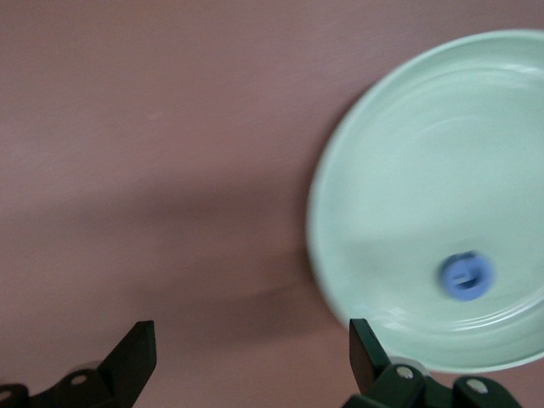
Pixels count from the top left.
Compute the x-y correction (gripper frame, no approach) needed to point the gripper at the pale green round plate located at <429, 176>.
right: 0.107 meters, up: 0.073 meters

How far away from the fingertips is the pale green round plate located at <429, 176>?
around 0.137 meters

